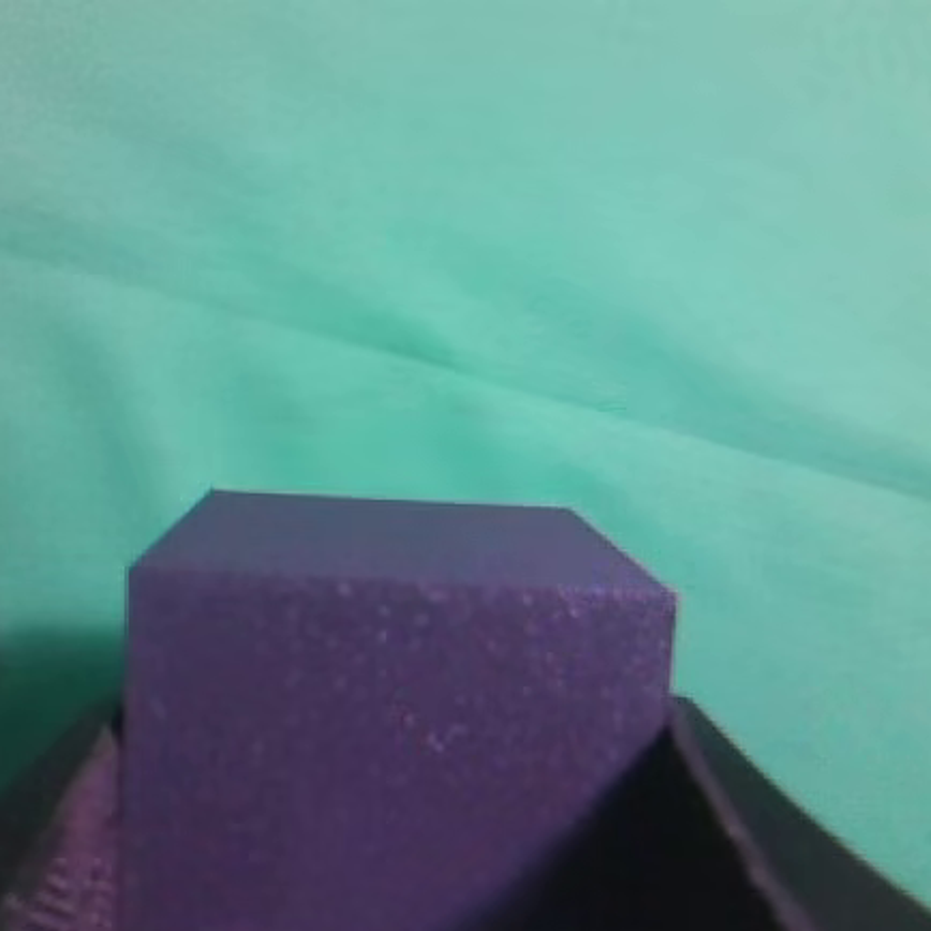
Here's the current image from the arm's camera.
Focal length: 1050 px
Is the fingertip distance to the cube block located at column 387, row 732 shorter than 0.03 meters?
Yep
